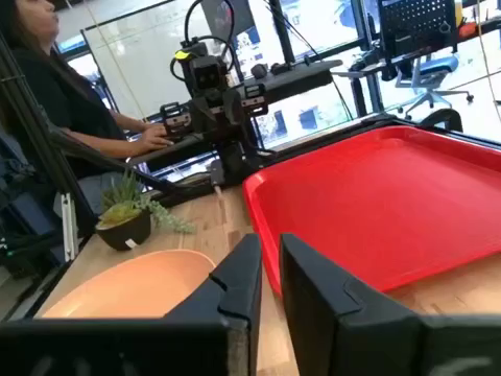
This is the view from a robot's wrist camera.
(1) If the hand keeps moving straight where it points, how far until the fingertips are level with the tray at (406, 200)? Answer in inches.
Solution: Something like 13.3 inches.
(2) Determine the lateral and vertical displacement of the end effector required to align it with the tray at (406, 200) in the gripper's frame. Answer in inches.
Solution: Shift 8.7 inches right and 4.9 inches down.
